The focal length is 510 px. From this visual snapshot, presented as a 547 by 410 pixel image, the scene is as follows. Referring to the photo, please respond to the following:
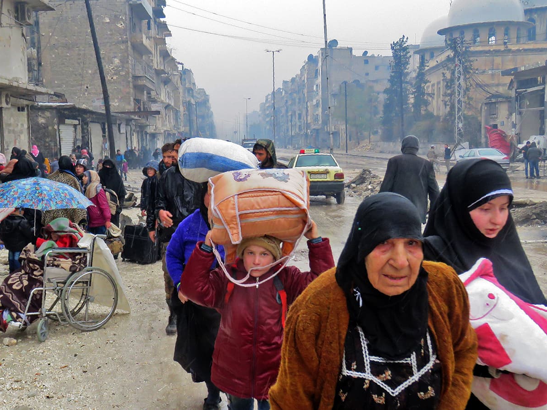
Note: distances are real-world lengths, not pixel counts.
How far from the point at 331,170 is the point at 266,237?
1291 centimetres

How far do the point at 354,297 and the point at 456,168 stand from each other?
1.19 metres

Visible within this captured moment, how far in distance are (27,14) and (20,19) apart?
0.56 m

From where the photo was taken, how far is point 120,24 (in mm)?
38667

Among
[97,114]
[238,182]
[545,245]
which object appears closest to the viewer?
[238,182]

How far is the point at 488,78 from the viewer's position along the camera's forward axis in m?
45.6

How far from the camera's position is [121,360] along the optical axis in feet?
15.2

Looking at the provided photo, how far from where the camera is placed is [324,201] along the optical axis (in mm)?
16608

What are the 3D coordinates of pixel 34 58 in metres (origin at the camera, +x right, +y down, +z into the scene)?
(-16.89, -10.38, 36.08)

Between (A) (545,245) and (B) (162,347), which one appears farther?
(A) (545,245)

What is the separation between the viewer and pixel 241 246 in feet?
8.04

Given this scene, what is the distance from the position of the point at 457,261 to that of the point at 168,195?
326 cm

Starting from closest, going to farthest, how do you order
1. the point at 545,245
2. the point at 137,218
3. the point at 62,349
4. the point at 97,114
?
the point at 62,349 → the point at 545,245 → the point at 137,218 → the point at 97,114

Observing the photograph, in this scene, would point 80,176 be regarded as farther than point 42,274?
Yes

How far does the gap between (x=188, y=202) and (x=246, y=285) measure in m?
2.53

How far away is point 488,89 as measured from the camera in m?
45.4

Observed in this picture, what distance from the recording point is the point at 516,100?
38391 mm

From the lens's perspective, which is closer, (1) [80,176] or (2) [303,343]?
(2) [303,343]

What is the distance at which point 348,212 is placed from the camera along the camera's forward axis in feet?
45.6

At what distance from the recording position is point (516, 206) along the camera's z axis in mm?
12448

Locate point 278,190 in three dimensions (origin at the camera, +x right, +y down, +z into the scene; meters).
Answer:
(0.02, -0.06, 2.23)

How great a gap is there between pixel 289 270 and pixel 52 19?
4116 centimetres

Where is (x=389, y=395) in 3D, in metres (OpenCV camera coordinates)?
(0.36, 0.59, 1.57)
